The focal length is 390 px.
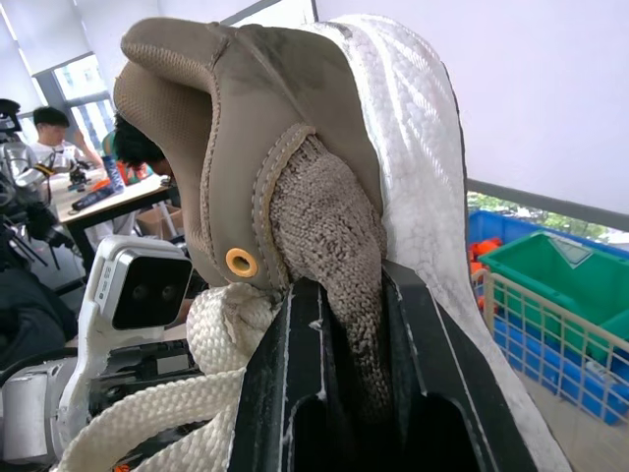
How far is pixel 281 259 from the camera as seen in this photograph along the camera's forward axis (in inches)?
3.34

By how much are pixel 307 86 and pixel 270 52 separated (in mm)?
13

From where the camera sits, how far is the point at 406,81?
12.1 cm

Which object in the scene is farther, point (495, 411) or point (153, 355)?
point (153, 355)

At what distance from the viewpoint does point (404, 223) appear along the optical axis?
101mm

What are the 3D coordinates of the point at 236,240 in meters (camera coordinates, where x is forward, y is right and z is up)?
(0.089, -0.018, -0.001)

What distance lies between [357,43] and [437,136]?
41 millimetres

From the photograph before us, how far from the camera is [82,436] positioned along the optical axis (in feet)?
0.262

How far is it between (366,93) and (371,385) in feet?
0.262

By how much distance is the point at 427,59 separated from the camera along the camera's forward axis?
0.124 meters

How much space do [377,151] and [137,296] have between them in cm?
15.2

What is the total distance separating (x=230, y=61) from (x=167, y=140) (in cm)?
3.1

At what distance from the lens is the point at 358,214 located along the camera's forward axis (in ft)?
0.266

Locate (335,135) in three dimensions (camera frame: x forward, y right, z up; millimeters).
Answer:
(95, 5, 26)

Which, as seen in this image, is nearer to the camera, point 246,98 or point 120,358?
point 246,98

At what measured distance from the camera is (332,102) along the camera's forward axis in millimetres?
100

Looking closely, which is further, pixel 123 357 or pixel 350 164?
pixel 123 357

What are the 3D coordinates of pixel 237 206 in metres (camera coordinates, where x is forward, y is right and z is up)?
(0.086, -0.017, 0.007)

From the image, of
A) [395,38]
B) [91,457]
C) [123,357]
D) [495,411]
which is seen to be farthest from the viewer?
[123,357]

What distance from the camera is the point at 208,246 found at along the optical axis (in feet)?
0.314

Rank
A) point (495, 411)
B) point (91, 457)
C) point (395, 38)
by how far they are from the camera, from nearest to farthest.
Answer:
1. point (495, 411)
2. point (91, 457)
3. point (395, 38)

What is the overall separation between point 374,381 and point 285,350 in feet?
0.063

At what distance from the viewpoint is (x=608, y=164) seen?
63.3 cm
